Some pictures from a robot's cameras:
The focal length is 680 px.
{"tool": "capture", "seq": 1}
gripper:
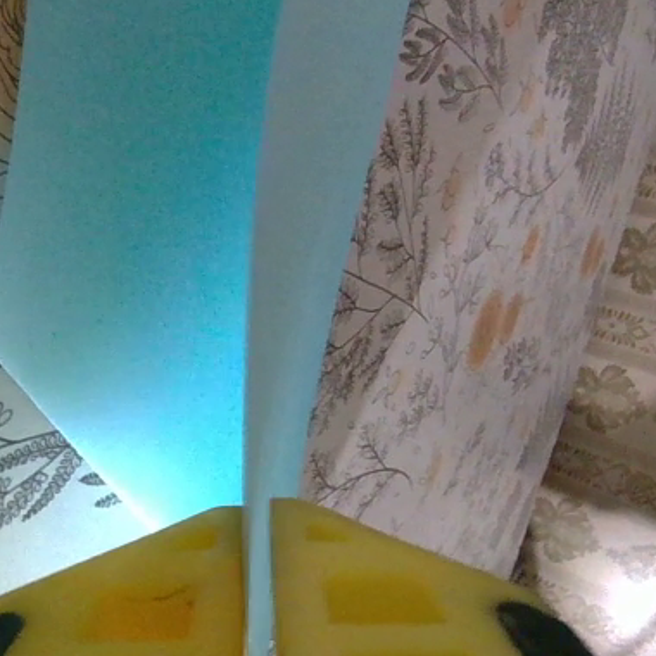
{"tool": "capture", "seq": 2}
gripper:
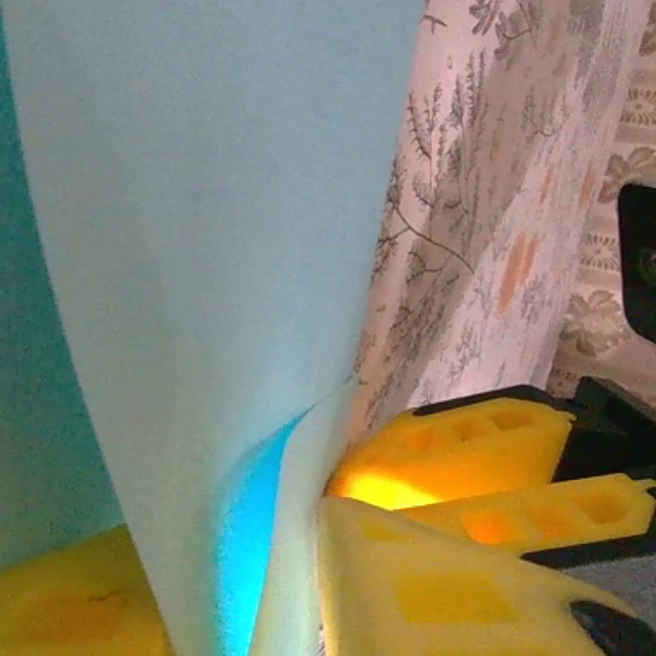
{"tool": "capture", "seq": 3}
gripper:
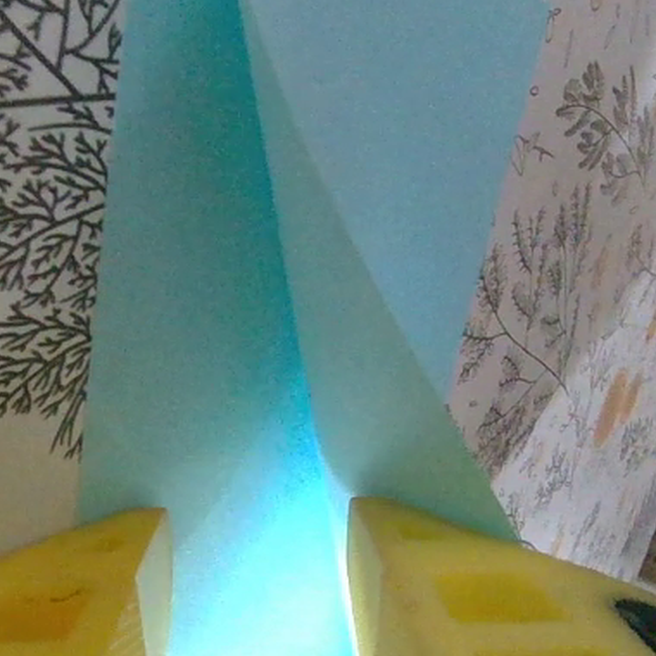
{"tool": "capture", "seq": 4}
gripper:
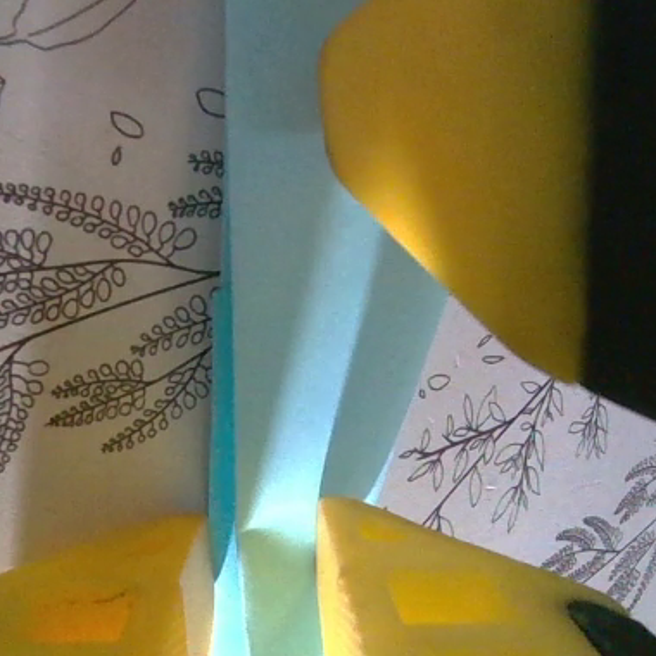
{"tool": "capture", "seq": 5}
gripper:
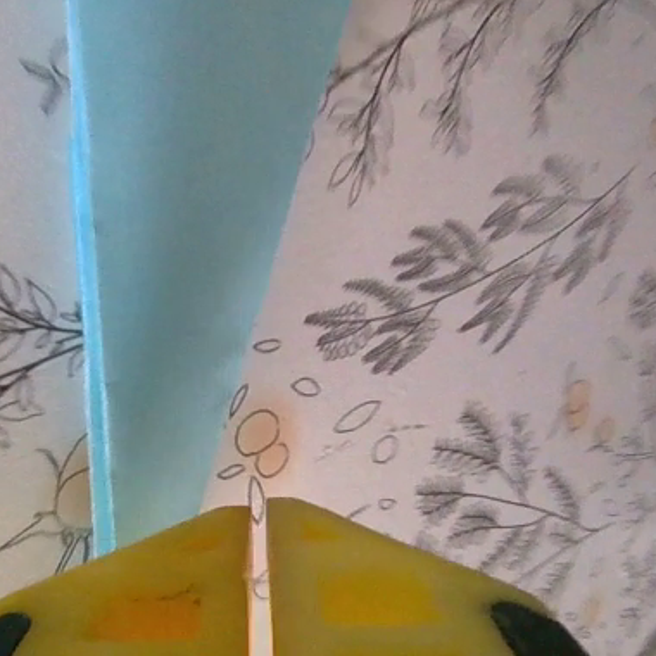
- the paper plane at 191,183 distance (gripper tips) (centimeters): 5.1
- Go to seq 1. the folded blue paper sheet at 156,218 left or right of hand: left
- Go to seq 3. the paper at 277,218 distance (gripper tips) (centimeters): 4.4
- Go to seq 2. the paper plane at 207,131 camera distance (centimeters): 8.3
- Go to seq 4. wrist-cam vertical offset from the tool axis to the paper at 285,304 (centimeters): up 2.9
